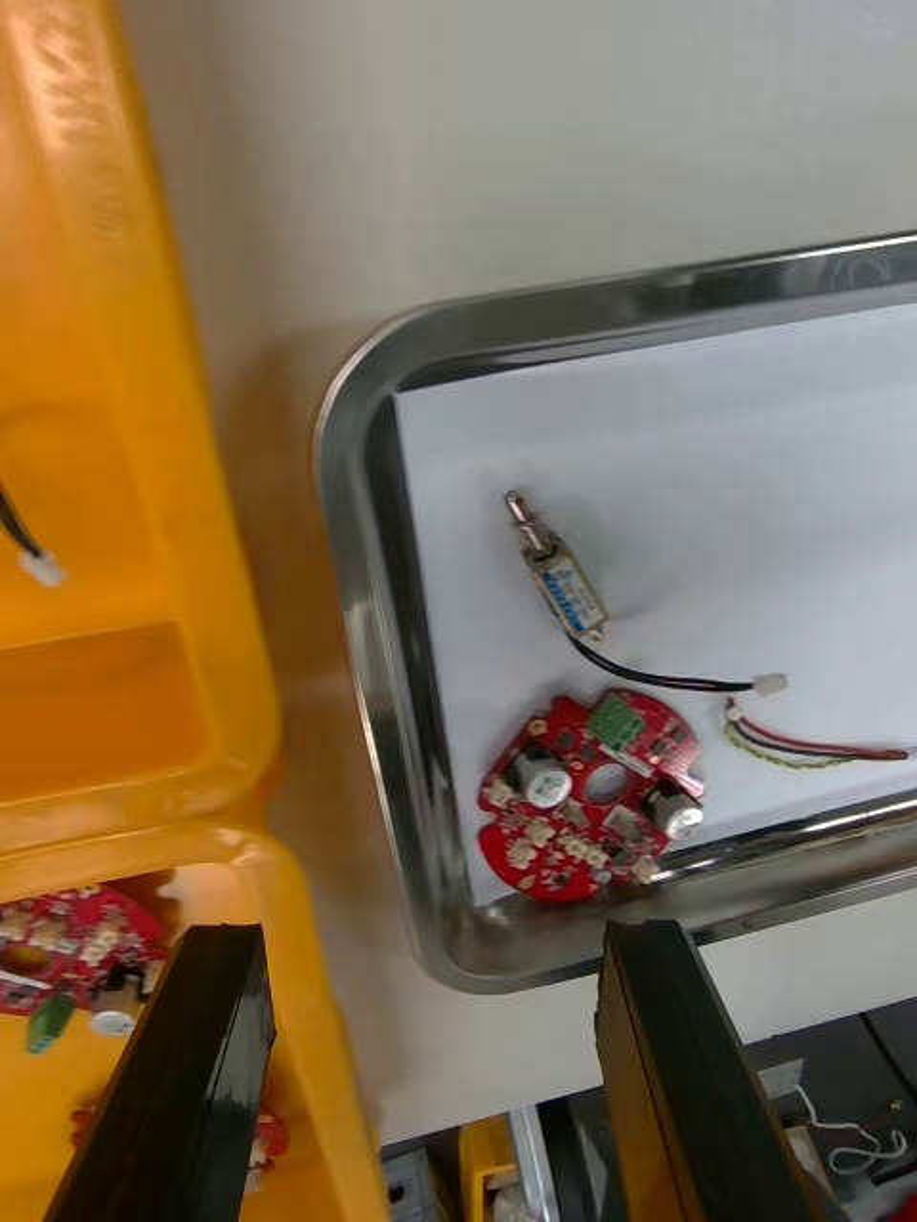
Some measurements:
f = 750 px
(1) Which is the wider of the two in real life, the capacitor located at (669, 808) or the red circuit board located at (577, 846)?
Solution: red circuit board
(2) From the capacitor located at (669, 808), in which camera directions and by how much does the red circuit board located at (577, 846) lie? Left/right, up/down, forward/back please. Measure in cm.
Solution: 3.3 to the left, then 1.5 down, then 0.4 forward
